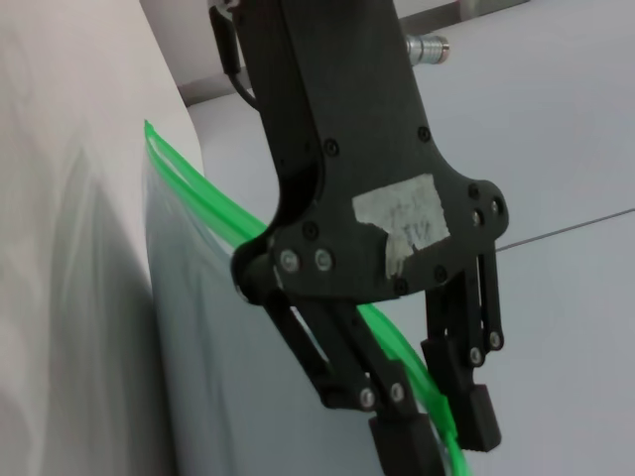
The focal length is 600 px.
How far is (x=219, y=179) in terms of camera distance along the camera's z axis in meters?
0.78

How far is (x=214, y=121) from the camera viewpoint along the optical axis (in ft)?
2.84

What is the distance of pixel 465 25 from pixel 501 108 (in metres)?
0.21

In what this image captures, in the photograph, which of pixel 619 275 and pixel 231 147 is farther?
pixel 231 147

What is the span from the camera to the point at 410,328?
0.55 metres

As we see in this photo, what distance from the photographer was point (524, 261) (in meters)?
0.58

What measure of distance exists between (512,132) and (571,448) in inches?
14.81

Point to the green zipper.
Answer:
(199, 193)

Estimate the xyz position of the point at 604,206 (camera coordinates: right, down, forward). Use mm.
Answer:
(277, -32, 599)

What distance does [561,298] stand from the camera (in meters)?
0.54

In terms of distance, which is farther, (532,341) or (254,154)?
(254,154)

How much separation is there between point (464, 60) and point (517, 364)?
46.4 cm

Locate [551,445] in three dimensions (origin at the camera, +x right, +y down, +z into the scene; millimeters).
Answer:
(171, 156, 457)

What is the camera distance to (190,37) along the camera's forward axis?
0.83 meters

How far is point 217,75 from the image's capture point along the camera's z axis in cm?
89.0

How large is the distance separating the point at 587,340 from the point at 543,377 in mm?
53

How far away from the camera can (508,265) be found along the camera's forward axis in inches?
22.69

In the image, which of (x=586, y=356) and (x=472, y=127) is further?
(x=472, y=127)
